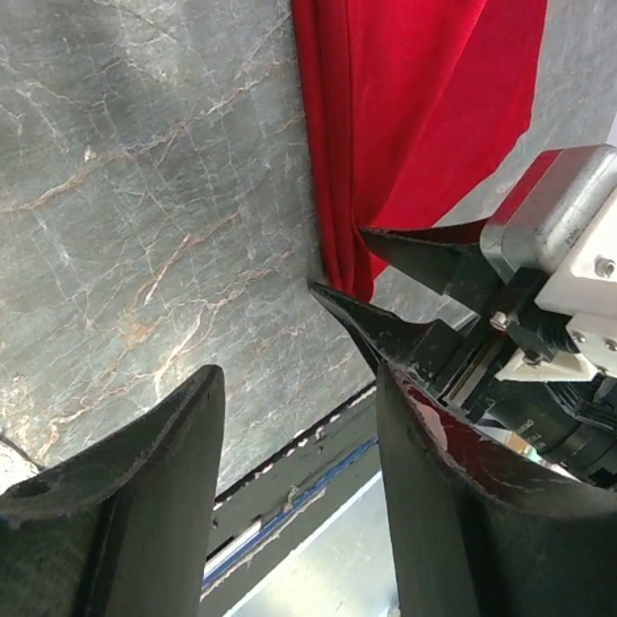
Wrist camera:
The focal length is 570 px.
Input: Approach-axis distance from fingertips to the red cloth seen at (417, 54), please.
a) 0.343 m
b) 0.198 m
Output: b
Input: How far is the red cloth laterally from where the fingertips are?
a) left 0.060 m
b) right 0.060 m
Output: b
